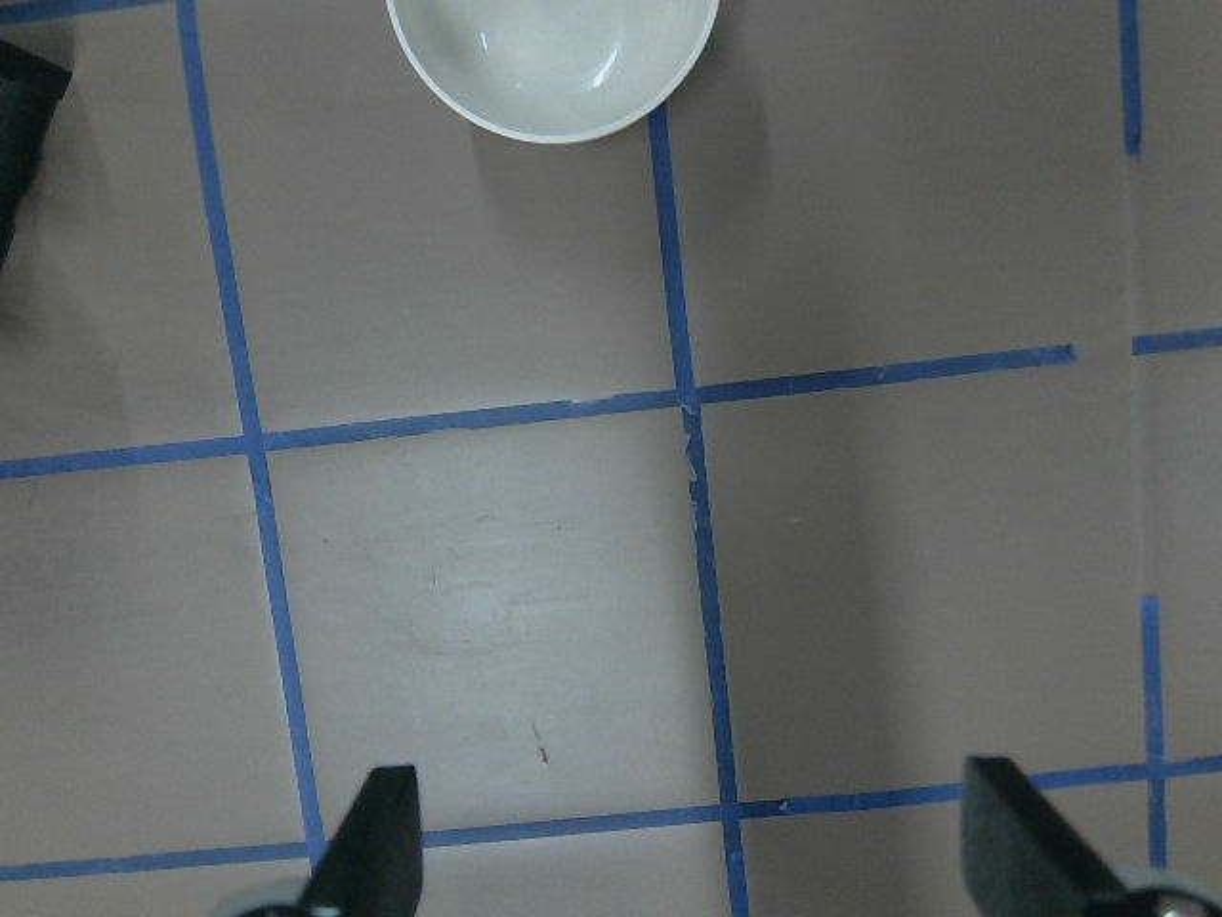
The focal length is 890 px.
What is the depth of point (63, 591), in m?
0.497
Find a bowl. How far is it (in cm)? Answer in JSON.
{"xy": [545, 71], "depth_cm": 45.3}
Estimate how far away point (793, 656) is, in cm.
49.4
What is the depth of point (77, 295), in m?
0.477
